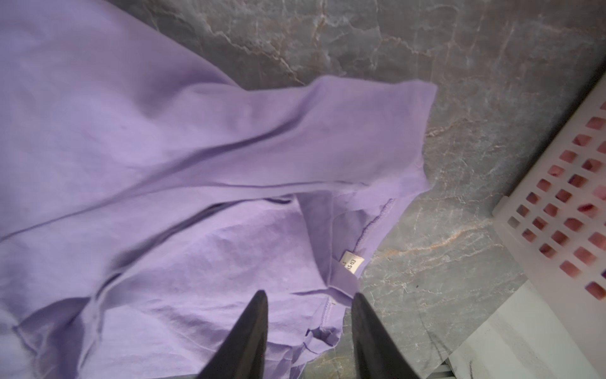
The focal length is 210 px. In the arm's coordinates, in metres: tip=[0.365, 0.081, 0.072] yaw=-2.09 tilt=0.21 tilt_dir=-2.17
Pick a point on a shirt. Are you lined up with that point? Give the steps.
Shirt: at (164, 147)
Where the gripper would land: (290, 217)
Offset right in the picture ≈ -0.057 m
Offset up in the picture ≈ 0.058 m
Picture right, in the arm's axes = (cos(yaw), sin(yaw)) = (cos(-2.09), sin(-2.09)) = (-0.496, -0.868)
Picture up, in the arm's axes = (-sin(yaw), cos(yaw)) = (0.868, -0.496)
Move = offset right × picture right + offset up × picture up = -0.057 × (-0.496, -0.868) + 0.058 × (0.868, -0.496) = (0.079, 0.021) m
Target = tip + move = (0.365, 0.081) + (0.079, 0.021) = (0.444, 0.102) m
Length of the move = √(0.079² + 0.021²) = 0.082 m
Lined up (within 0.02 m)? 0.082 ≥ 0.02, so no
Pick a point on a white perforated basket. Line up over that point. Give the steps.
White perforated basket: at (557, 202)
Where the gripper would land: (290, 217)
Offset right in the picture ≈ 0.170 m
Offset up in the picture ≈ 0.015 m
Picture right, in the arm's axes = (cos(yaw), sin(yaw)) = (cos(-2.09), sin(-2.09)) = (-0.496, -0.868)
Picture up, in the arm's axes = (-sin(yaw), cos(yaw)) = (0.868, -0.496)
Move = offset right × picture right + offset up × picture up = 0.170 × (-0.496, -0.868) + 0.015 × (0.868, -0.496) = (-0.071, -0.155) m
Target = tip + move = (0.365, 0.081) + (-0.071, -0.155) = (0.294, -0.074) m
Length of the move = √((-0.071)² + (-0.155)²) = 0.170 m
Lined up before moving (within 0.02 m)? 0.170 ≥ 0.02, so no
